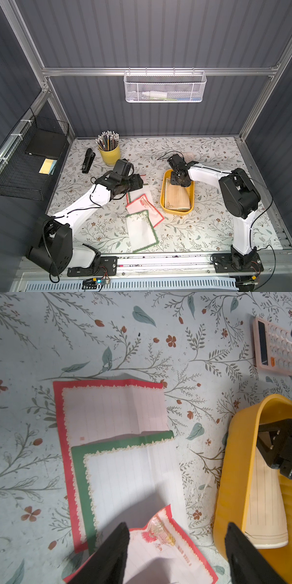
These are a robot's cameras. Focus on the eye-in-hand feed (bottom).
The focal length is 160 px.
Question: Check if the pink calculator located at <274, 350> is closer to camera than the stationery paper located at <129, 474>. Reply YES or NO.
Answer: NO

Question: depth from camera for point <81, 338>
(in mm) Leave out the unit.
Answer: 195

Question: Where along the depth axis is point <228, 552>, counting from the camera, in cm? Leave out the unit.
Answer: 8.2

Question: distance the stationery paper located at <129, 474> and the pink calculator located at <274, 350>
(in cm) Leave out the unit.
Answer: 32.9

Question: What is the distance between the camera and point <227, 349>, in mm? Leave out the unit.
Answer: 254

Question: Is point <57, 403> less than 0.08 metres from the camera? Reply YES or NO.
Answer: NO

